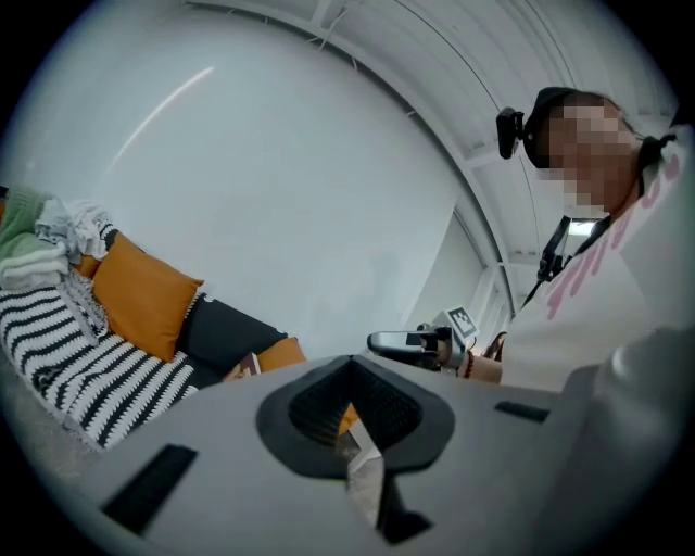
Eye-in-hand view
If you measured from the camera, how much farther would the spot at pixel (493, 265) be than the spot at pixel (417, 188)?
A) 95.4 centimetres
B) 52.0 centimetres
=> A
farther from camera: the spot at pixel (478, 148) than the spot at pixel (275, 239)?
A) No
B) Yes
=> B
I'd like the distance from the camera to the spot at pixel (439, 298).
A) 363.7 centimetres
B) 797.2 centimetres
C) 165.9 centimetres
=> C
